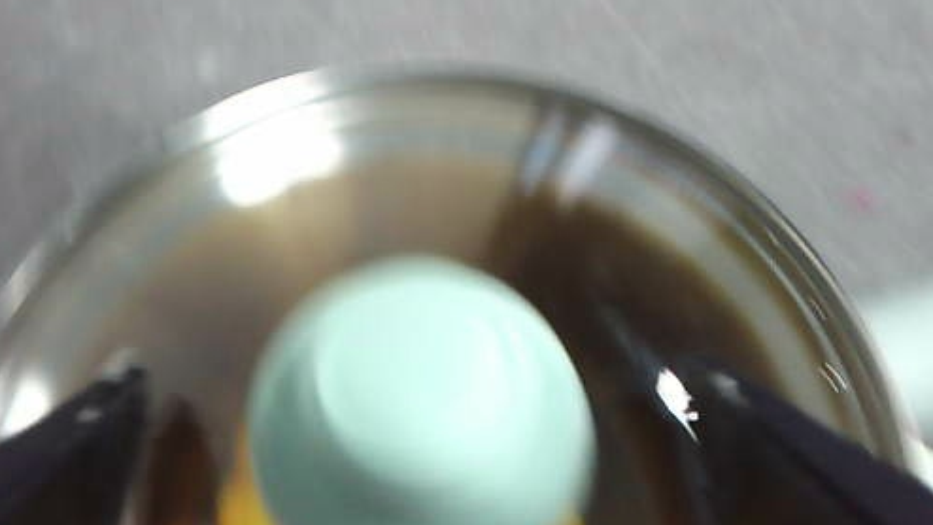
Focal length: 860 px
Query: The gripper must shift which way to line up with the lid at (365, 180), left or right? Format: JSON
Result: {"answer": "left"}
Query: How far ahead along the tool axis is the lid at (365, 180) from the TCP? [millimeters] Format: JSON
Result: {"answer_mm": 67}
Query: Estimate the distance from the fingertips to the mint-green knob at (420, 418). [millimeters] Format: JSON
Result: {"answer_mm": 22}
